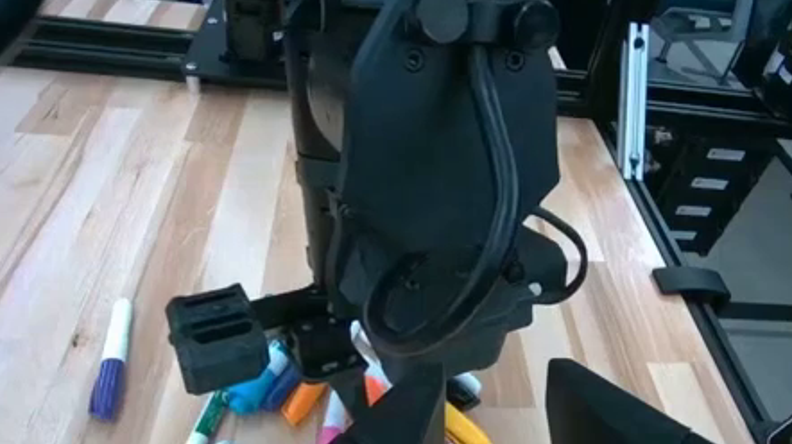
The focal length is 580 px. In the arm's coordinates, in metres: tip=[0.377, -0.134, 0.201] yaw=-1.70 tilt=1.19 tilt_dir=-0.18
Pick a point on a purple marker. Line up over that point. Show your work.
Purple marker: pixel (111, 373)
Where the gripper would land: below the image
Offset right in the image ≈ -0.181 m
Offset up in the image ≈ 0.140 m
Image right, in the arm's axes = (cos(yaw), sin(yaw)) = (cos(-1.70), sin(-1.70)) = (-0.129, -0.992)
Image up, in the arm's axes = (-sin(yaw), cos(yaw)) = (0.992, -0.129)
Move = offset right * image right + offset up * image up = -0.181 * (-0.129, -0.992) + 0.140 * (0.992, -0.129) = (0.162, 0.161) m
Target = tip + move = (0.377, -0.134) + (0.162, 0.161) = (0.539, 0.027) m
Distance to move = sqrt(0.162^2 + 0.161^2) = 0.228 m
Lined up already (within 0.02 m)? 0.228 >= 0.02, so no
